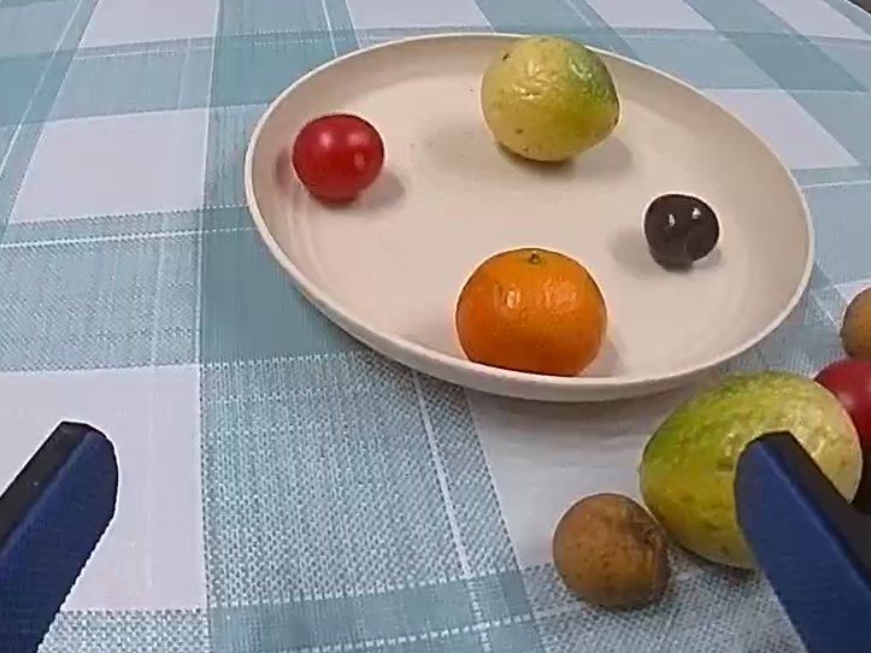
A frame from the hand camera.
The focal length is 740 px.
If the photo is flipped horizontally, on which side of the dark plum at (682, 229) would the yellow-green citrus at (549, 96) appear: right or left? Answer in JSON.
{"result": "right"}
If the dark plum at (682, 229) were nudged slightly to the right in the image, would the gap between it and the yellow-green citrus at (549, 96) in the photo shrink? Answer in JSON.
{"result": "no"}
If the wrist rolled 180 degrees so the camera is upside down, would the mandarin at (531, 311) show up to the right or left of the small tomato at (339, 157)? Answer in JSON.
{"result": "left"}
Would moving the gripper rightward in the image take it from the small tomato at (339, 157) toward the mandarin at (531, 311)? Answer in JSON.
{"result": "yes"}
